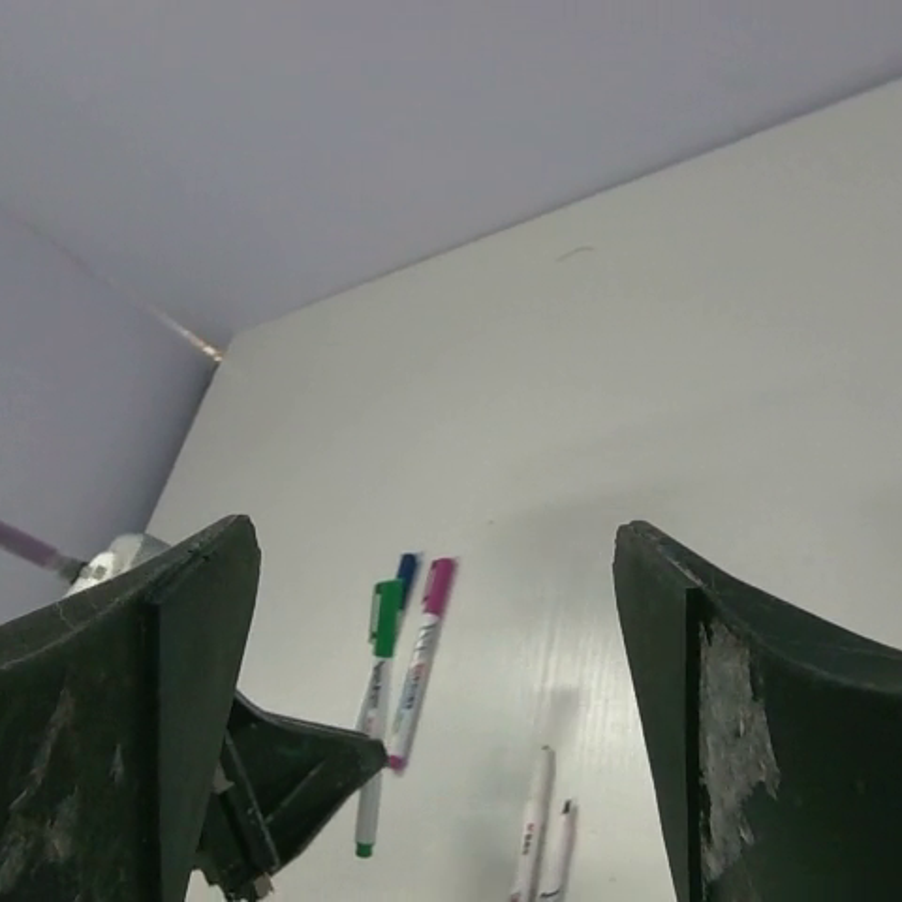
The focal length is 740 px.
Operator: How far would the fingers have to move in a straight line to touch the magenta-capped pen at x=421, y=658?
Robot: 36 centimeters
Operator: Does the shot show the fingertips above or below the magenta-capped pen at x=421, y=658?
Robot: above
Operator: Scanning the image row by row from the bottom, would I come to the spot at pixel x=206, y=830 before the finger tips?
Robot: yes
